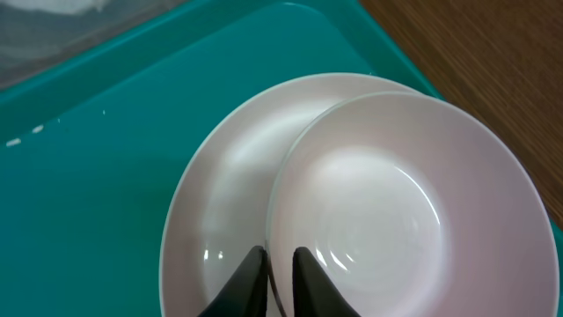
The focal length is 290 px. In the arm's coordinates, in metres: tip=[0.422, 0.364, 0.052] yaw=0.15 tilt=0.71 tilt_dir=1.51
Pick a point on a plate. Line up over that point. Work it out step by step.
Plate: at (215, 194)
Where the gripper would land: (259, 251)
Offset right in the picture ≈ -0.024 m
Offset up in the picture ≈ 0.028 m
Picture right, in the arm's axes = (cos(yaw), sin(yaw)) = (cos(0.15), sin(0.15)) = (0.989, 0.149)
Picture up, in the arm's axes = (-sin(yaw), cos(yaw)) = (-0.149, 0.989)
Move = offset right × picture right + offset up × picture up = -0.024 × (0.989, 0.149) + 0.028 × (-0.149, 0.989) = (-0.028, 0.024) m
New position = tip + move = (0.422, 0.364) + (-0.028, 0.024) = (0.394, 0.388) m
Distance to move = √((-0.028)² + 0.024²) = 0.037 m
Lined up already (within 0.02 m)? 0.037 ≥ 0.02, so no
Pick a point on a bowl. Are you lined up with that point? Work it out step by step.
Bowl: at (397, 202)
Where the gripper would land: (259, 251)
Offset right in the picture ≈ 0.070 m
Offset up in the picture ≈ 0.025 m
Picture right, in the arm's axes = (cos(yaw), sin(yaw)) = (cos(0.15), sin(0.15)) = (0.989, 0.149)
Picture up, in the arm's axes = (-sin(yaw), cos(yaw)) = (-0.149, 0.989)
Move = offset right × picture right + offset up × picture up = 0.070 × (0.989, 0.149) + 0.025 × (-0.149, 0.989) = (0.066, 0.035) m
New position = tip + move = (0.422, 0.364) + (0.066, 0.035) = (0.488, 0.399) m
Distance to move = √(0.066² + 0.035²) = 0.075 m
Lined up (within 0.02 m)? 0.075 ≥ 0.02, so no
